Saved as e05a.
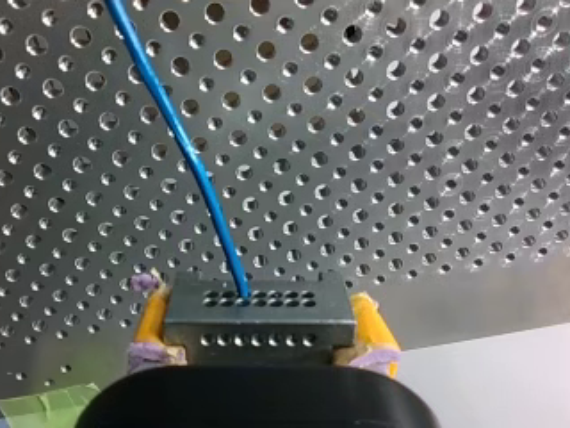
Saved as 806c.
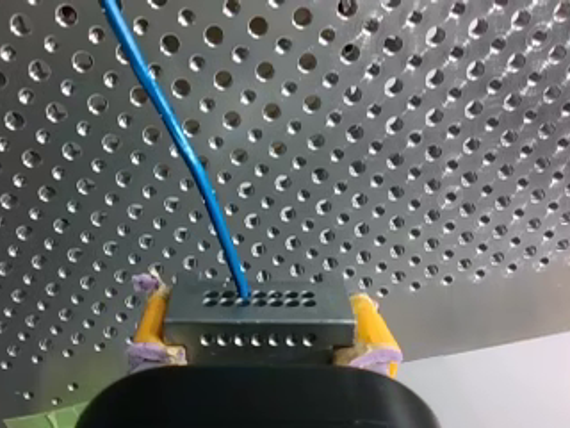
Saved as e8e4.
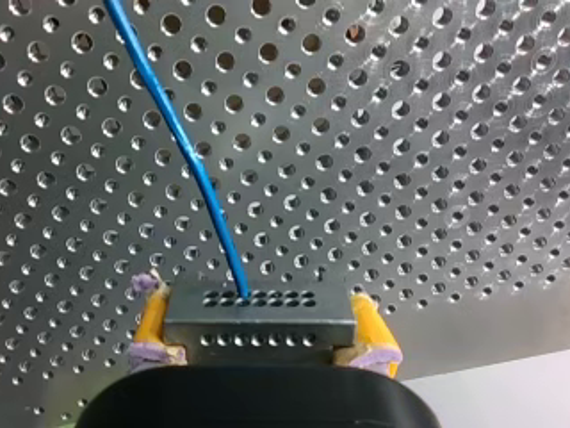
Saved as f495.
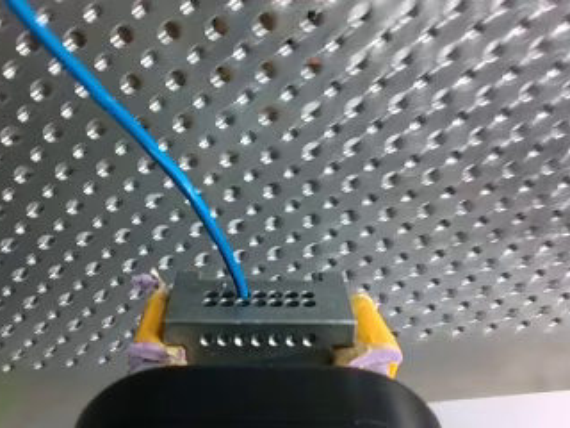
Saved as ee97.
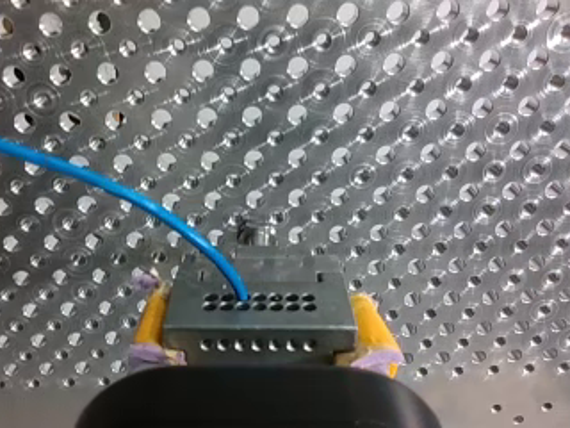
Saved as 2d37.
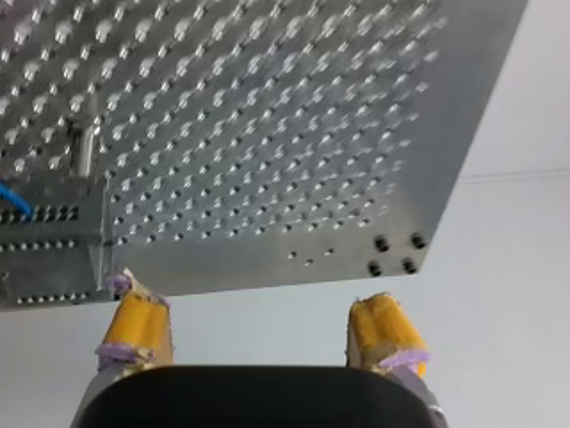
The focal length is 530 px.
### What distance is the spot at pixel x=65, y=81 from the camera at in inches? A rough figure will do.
11 inches

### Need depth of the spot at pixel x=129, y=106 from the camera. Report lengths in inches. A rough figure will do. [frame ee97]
9 inches

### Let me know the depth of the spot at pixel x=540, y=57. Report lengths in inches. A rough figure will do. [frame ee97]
9 inches

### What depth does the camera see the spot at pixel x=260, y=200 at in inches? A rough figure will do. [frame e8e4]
11 inches

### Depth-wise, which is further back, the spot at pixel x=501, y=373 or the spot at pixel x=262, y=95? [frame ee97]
the spot at pixel x=501, y=373

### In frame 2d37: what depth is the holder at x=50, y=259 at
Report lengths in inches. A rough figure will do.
8 inches

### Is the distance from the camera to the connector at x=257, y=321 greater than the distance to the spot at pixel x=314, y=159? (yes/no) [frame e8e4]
no

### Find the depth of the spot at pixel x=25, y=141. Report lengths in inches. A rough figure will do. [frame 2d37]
12 inches

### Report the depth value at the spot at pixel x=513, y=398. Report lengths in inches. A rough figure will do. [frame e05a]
16 inches

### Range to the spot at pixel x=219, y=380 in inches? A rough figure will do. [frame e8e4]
3 inches

